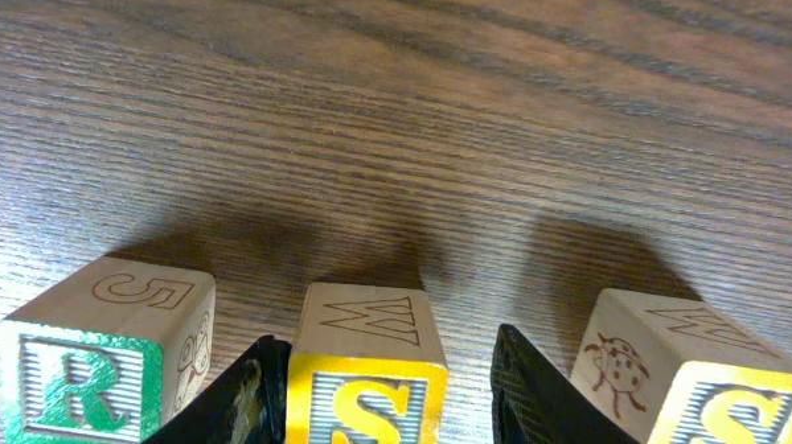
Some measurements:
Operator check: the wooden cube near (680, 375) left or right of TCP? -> right
